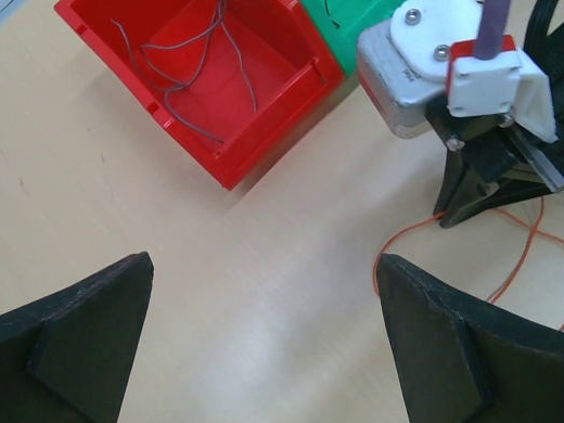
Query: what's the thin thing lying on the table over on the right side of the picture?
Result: it's an orange cord, lying in loose curves.
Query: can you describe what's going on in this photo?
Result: a robot arm's gripper is reaching in from the right over a pale tabletop, close to an orange cord. a red bin with some grey cord in it sits at the top, with a green bin beside it. two dark gripper fingers show at the bottom corners of the view.
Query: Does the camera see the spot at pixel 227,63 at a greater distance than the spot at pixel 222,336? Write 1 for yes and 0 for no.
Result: 1
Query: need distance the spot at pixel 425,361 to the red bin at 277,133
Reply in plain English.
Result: Roughly 22.4 cm in a straight line.
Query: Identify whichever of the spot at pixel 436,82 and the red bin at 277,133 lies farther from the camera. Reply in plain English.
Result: The red bin at 277,133 is deeper.
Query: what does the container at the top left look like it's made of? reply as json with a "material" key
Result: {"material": "plastic"}
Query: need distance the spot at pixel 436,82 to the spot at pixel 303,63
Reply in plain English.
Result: Approximately 19.4 cm.
